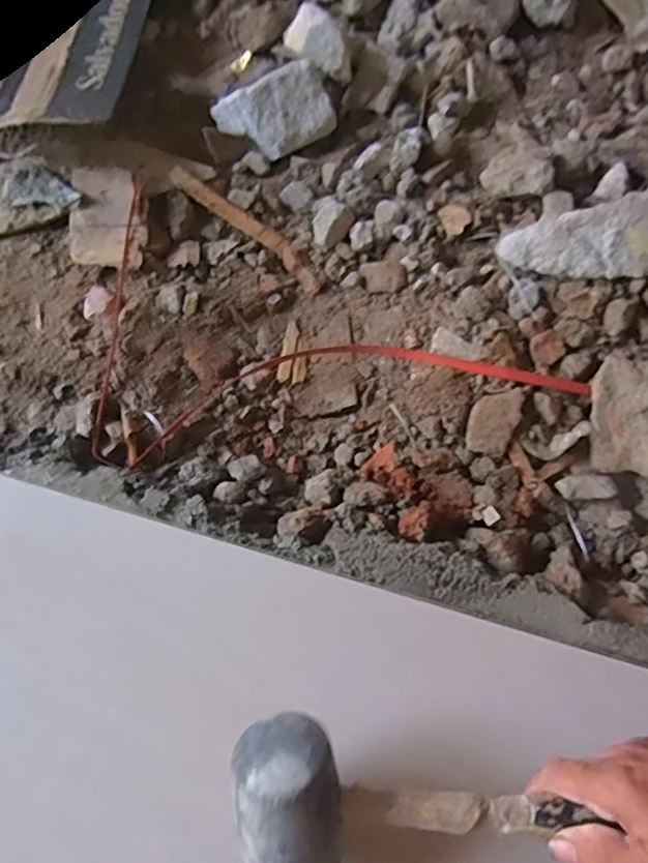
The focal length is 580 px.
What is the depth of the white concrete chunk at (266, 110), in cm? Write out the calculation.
Endpoints: (216, 127), (322, 75)
Real size ≈ 12.5 cm
Size in the image = √((322 − 216)² + (127 − 75)²) = 118 px
Depth = focal length × real size ÷ size in the image = 580 × 12.5 ÷ 118 = 61.4 cm
